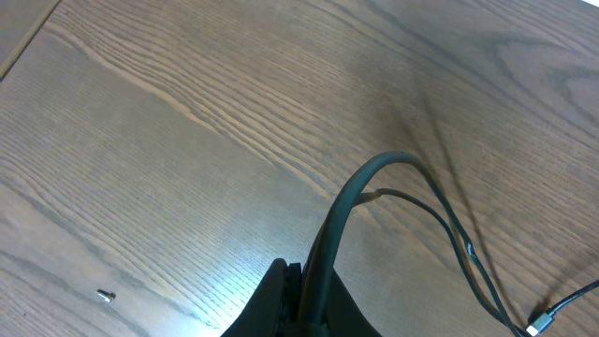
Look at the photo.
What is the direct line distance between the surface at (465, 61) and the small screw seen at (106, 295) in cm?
49.6 cm
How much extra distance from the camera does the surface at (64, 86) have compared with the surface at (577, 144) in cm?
6.1 cm
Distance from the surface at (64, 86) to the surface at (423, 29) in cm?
46.0 cm
